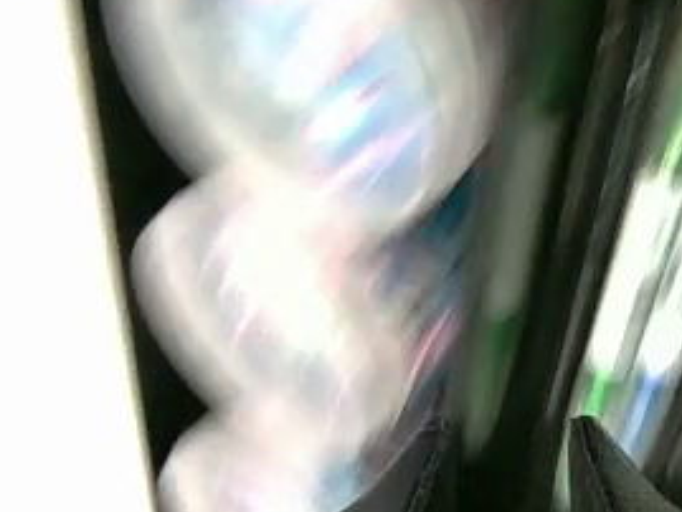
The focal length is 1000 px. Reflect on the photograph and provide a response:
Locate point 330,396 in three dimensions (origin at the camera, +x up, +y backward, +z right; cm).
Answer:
(-2.7, -19.5, -0.2)

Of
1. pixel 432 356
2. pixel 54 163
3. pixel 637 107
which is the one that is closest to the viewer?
pixel 637 107

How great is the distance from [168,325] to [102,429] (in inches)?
7.62

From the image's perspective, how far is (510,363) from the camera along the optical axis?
0.22 m

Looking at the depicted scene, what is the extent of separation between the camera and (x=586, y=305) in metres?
0.20

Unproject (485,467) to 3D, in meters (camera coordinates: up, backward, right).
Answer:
(-0.053, -0.248, 0.036)

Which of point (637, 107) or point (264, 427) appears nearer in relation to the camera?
point (637, 107)

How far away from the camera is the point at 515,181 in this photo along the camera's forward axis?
0.626 ft

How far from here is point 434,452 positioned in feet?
0.43

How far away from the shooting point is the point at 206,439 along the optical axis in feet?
0.79

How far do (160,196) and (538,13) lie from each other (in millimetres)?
93

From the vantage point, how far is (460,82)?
0.14 meters

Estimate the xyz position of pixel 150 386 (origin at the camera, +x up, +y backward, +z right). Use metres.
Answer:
(-0.032, -0.255, -0.045)

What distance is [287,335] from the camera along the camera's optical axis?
0.19m

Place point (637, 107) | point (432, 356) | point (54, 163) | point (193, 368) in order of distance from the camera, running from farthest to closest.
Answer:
1. point (54, 163)
2. point (193, 368)
3. point (432, 356)
4. point (637, 107)

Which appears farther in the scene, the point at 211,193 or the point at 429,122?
the point at 211,193

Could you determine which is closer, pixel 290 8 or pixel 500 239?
pixel 290 8

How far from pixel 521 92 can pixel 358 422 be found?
0.07m

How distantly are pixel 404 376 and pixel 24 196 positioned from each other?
20.1cm

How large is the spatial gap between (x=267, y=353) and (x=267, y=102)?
2.29 inches

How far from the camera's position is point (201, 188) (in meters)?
0.19

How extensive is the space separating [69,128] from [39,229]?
0.06 meters

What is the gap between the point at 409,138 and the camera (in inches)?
5.89
